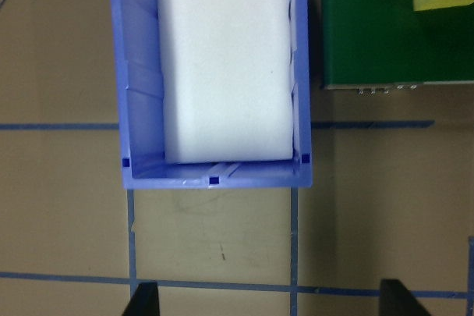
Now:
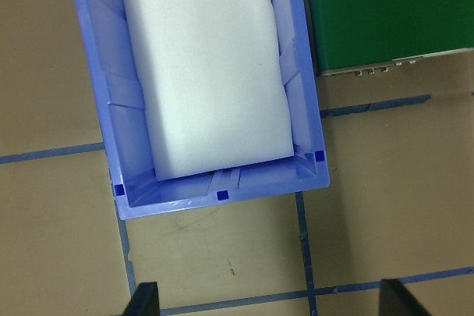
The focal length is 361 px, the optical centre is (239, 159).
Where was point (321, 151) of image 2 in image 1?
[307, 155]
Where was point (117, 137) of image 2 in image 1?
[132, 119]
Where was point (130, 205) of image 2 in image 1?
[133, 177]
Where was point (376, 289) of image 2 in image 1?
[357, 296]
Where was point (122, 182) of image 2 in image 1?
[129, 156]
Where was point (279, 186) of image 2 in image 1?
[265, 182]
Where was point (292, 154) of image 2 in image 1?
[291, 157]
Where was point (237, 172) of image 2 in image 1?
[237, 164]
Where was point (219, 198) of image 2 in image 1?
[211, 182]
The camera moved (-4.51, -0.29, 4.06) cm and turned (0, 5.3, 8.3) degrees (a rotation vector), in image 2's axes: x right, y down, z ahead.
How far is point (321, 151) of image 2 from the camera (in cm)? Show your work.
Match in image 1: (307, 155)
Lens distortion: small
Without the rotation = (307, 155) rotated by (0, -5.3, -8.3) degrees = (272, 148)
Parallax in x = 272 - 321 = -49 px
Pixels from centre = 272 - 239 = 33 px
Depth = (focal length × move right - pixels from centre × move ahead) / parallax = (361 × (-4.51) - 33 × 4.06) / (-49) = (-1628.11 - 133.98) / (-49) = -1762.09 / (-49) = 36.0 cm
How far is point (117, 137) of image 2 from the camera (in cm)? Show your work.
Match in image 1: (132, 119)
Lens distortion: small
Without the rotation = (132, 119) rotated by (0, -5.3, -8.3) degrees = (90, 137)
Parallax in x = 90 - 117 = -27 px
Pixels from centre = 90 - 239 = -149 px
Depth = (focal length × move right - pixels from centre × move ahead) / parallax = (361 × (-4.51) - (-149) × 4.06) / (-27) = (-1628.11 - (-604.94)) / (-27) = -1023.17 / (-27) = 37.9 cm
